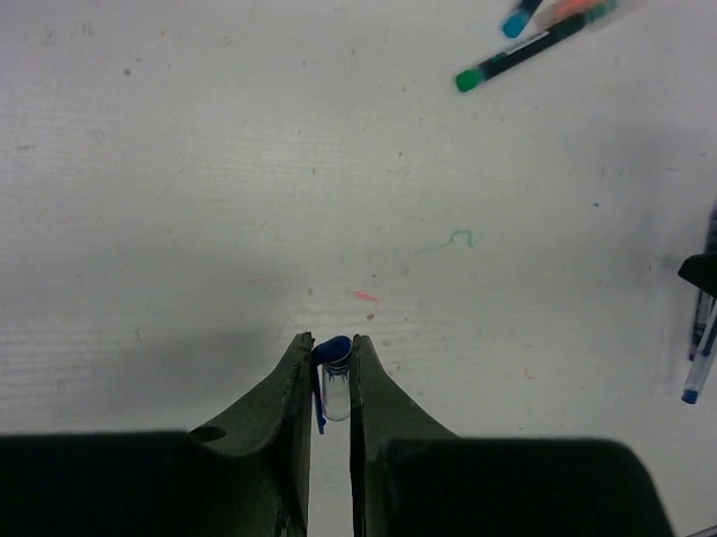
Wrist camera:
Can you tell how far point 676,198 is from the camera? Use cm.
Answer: 29.0
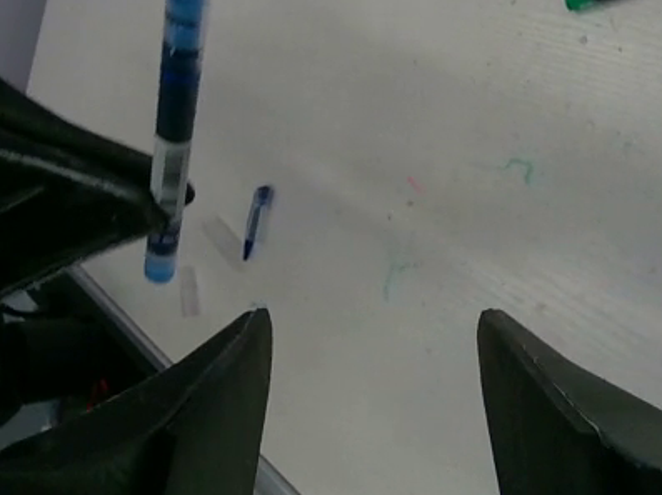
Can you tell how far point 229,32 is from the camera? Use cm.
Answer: 44.6
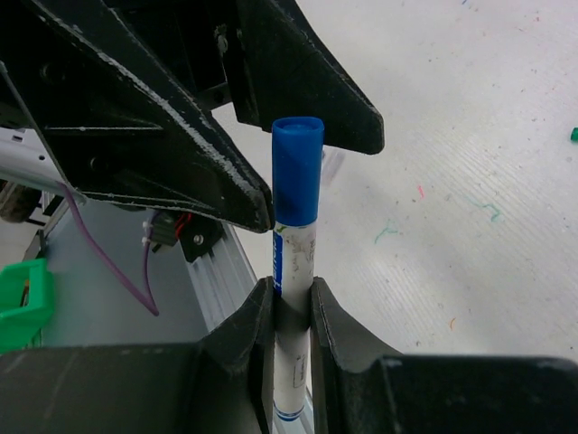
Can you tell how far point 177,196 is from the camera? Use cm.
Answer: 10.6
